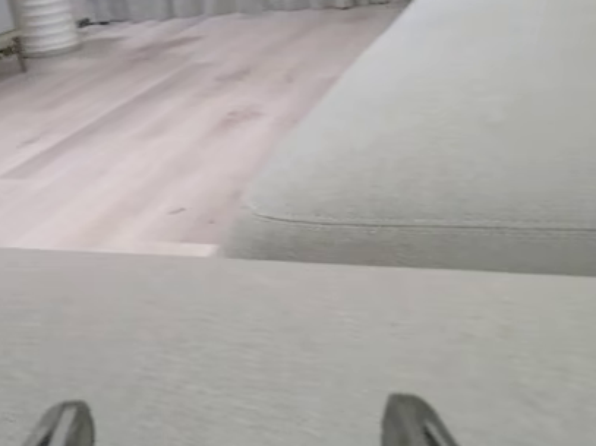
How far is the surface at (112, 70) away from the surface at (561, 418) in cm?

approx. 275 cm

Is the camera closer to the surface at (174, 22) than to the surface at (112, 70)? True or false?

false

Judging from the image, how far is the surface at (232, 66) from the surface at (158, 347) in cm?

approx. 245 cm

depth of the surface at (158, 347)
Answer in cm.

approx. 28 cm

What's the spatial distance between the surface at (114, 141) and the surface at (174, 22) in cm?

approx. 191 cm

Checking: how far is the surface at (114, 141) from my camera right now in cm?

approx. 194 cm

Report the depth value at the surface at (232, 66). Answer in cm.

approx. 265 cm

